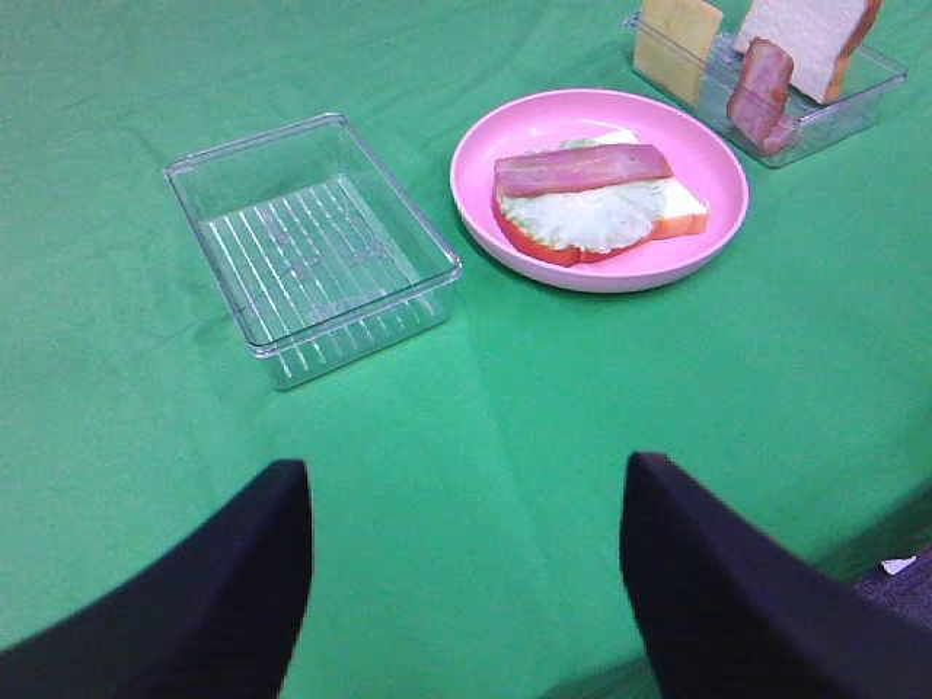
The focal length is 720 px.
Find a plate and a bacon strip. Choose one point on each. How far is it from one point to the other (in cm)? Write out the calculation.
Plate: at (542, 120), depth ≈ 58.0 cm
Bacon strip: at (584, 168), depth ≈ 52.0 cm
Gap across the image ≈ 5.6 cm
Depth gap = 58.0 − 52.0 = 6.0 cm
Distance = √(gap across the image² + depth gap²) = √(5.6² + 6.0²) = 8.2 cm
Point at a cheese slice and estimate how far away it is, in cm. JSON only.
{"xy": [688, 22], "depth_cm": 58.1}
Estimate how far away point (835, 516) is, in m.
0.383
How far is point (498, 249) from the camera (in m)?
0.472
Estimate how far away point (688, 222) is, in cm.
50.4
